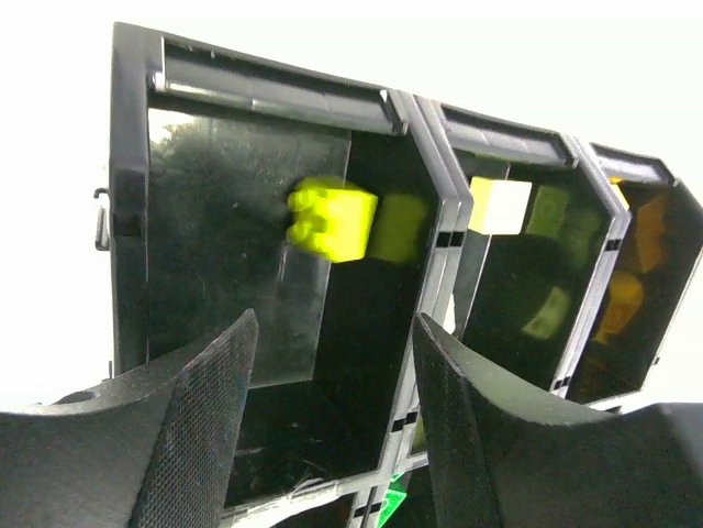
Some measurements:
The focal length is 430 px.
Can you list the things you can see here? Gripper fingers, dark bins, a yellow-green block, a pale yellow block, orange and green pieces
Let me check the distance from the point at (36, 354) to the tray at (132, 220). In meters, please. Digits only. 0.122
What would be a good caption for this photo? A robot gripper hovers over a row of dark bins holding a few brightly coloured pieces.
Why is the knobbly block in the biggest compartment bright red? It isn't red; the knobbly block there is bright yellow-green.
Tell me how far into the scene the tray at (132, 220) sits, measured from the camera. In meters, please. Digits only. 0.116
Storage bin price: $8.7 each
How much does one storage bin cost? One storage bin costs $8.7.
